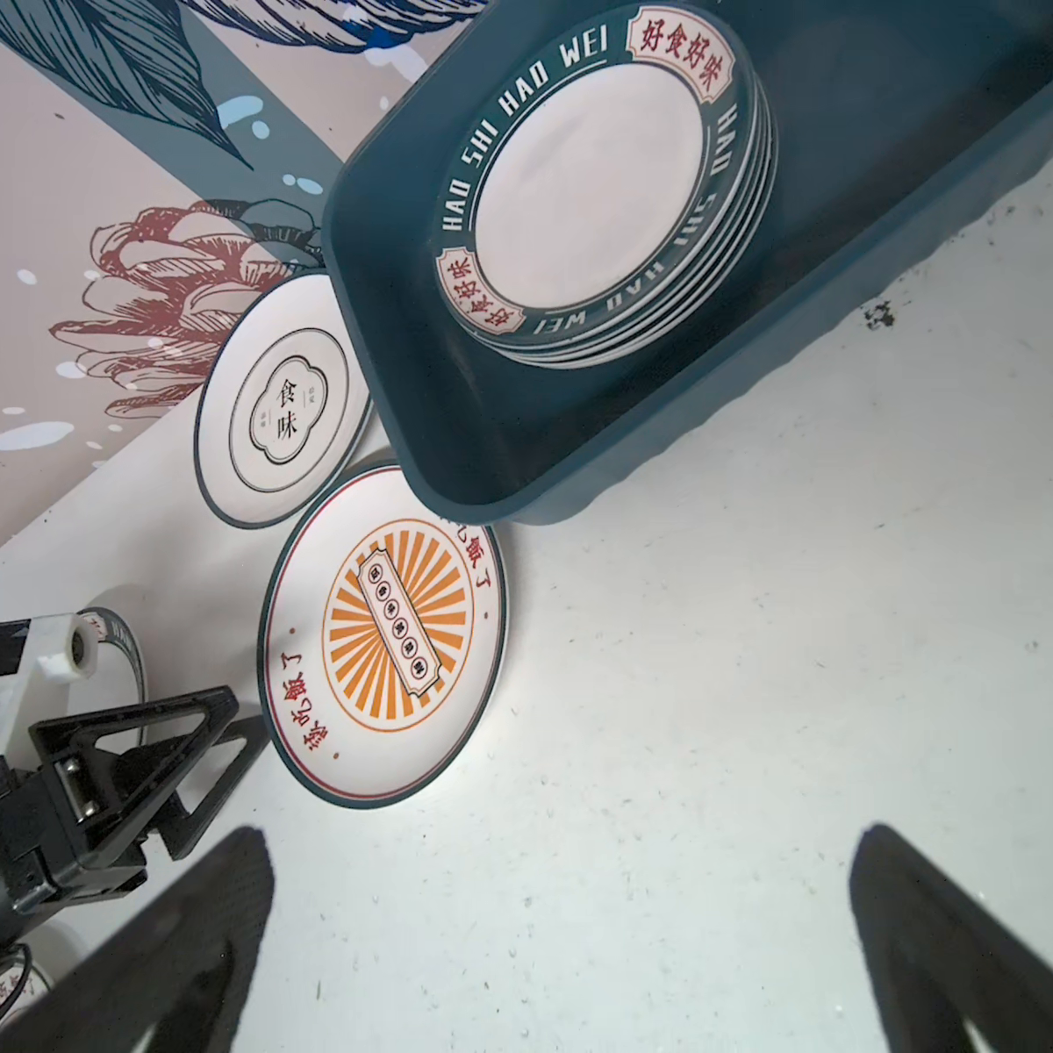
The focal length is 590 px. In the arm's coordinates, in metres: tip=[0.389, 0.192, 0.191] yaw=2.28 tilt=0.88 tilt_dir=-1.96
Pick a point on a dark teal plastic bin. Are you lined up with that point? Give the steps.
Dark teal plastic bin: at (930, 100)
Spot straight below the gripper: (766, 764)
Gap right in the image ≈ 0.101 m
Gap up in the image ≈ 0.269 m
Image right, in the arm's axes = (cos(yaw), sin(yaw)) = (cos(2.28), sin(2.28)) = (-0.651, 0.759)
Image up, in the arm's axes = (-sin(yaw), cos(yaw)) = (-0.759, -0.651)
Move = gap right × image right + gap up × image up = 0.101 × (-0.651, 0.759) + 0.269 × (-0.759, -0.651) = (-0.270, -0.098) m
Target = tip + move = (0.389, 0.192) + (-0.270, -0.098) = (0.119, 0.094) m
Distance to move = √((-0.270)² + (-0.098)²) = 0.287 m
Lined up (within 0.02 m)? 0.287 ≥ 0.02, so no
